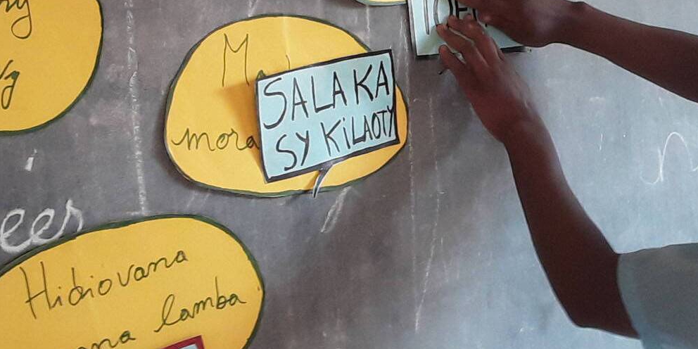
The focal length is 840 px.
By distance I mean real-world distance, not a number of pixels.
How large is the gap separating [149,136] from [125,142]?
20mm

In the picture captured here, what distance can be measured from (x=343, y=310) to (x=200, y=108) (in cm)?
25

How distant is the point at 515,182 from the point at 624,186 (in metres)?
0.26

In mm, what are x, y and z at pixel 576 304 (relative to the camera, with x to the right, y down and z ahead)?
(199, 114, 723)

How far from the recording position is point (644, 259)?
686mm

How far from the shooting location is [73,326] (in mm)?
725

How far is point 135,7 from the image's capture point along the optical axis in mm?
733

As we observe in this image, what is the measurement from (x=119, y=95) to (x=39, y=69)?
0.21ft

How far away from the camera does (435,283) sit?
3.00 feet

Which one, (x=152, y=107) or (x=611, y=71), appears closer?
(x=152, y=107)

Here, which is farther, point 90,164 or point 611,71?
point 611,71

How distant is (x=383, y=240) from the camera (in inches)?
34.6

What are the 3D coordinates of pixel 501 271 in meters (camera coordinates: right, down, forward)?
(0.18, 0.11, 0.96)

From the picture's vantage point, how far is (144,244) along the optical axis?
0.75m

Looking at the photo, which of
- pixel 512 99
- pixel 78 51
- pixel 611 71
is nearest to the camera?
pixel 78 51

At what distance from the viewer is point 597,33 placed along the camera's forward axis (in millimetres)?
928

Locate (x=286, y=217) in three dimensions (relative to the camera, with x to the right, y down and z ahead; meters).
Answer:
(-0.06, 0.04, 0.82)

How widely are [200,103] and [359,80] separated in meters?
0.16

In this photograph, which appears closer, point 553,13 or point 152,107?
point 152,107

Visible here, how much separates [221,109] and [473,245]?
0.33 metres

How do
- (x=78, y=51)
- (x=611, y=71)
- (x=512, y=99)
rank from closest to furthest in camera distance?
(x=78, y=51), (x=512, y=99), (x=611, y=71)

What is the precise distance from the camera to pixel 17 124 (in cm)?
70

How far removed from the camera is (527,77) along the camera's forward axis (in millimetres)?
944
